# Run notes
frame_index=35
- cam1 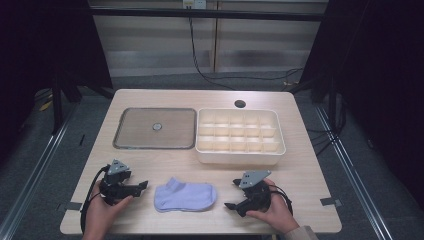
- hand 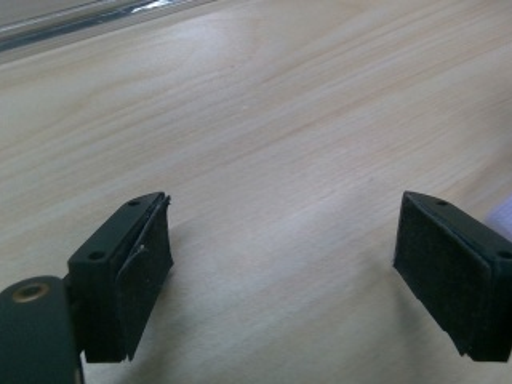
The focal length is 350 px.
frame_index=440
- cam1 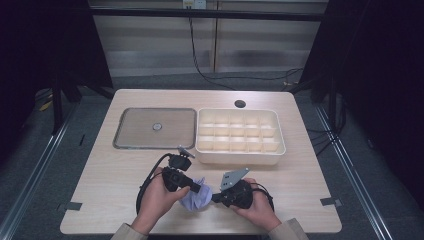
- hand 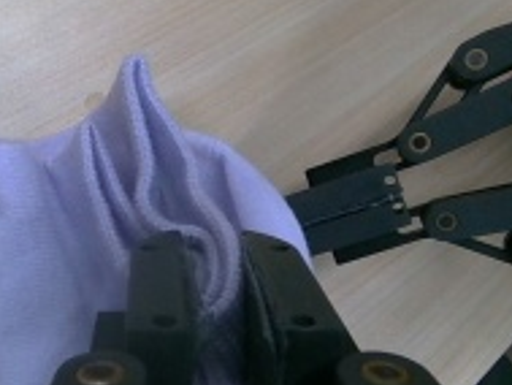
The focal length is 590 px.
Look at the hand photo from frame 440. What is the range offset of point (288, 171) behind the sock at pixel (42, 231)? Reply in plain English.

7.9 cm more distance.

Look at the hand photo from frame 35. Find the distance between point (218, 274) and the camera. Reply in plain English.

Somewhere near 10.9 cm.

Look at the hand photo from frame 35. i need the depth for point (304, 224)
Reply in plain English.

Close to 11.9 cm.

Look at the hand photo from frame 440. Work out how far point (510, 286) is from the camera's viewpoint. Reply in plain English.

Maybe 23.8 cm.

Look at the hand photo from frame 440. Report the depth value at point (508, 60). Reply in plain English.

13.4 cm.

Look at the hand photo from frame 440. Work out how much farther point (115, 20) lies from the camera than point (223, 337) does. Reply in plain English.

7.0 cm farther.

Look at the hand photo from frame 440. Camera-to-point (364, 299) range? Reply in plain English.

The camera is 20.0 cm from point (364, 299).

